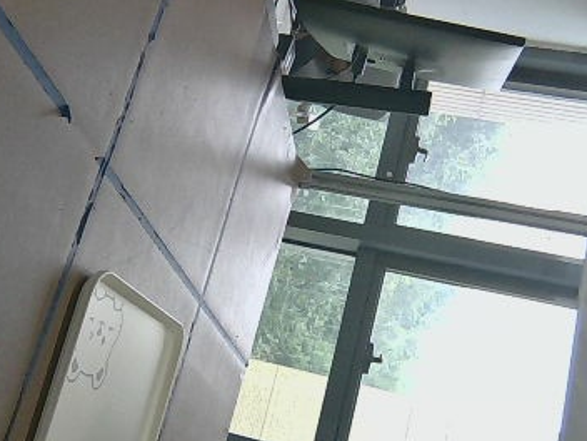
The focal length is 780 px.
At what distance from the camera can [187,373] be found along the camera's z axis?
1.04 meters

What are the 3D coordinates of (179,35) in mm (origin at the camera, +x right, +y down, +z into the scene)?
(-117, -188, 797)

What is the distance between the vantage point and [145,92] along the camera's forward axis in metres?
0.74

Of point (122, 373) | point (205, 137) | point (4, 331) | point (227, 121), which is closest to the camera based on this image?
point (4, 331)

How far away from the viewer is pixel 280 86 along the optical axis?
1279 mm

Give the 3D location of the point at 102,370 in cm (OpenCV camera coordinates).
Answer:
(-18.8, 14.7, 74.9)

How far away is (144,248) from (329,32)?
57.5 cm

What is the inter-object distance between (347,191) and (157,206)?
2.348ft

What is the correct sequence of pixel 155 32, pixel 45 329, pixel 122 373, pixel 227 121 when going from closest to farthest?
1. pixel 45 329
2. pixel 155 32
3. pixel 122 373
4. pixel 227 121

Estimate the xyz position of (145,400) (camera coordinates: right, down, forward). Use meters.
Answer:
(-0.172, 0.209, 0.889)

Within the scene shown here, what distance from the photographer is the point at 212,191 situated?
1008 millimetres

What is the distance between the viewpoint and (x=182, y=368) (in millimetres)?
1015

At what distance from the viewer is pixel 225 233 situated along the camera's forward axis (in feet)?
3.64

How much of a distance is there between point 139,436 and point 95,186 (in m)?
0.36

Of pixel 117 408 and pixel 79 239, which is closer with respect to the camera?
pixel 79 239

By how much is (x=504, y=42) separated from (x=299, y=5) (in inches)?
11.34

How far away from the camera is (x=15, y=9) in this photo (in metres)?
0.50

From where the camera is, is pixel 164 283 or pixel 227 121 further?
pixel 227 121

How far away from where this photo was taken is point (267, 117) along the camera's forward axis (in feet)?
4.03

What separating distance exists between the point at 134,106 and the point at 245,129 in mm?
402

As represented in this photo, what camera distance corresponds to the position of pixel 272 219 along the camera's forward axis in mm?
1398

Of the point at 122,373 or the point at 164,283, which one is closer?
the point at 122,373

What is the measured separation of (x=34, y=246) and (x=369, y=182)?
0.97 m
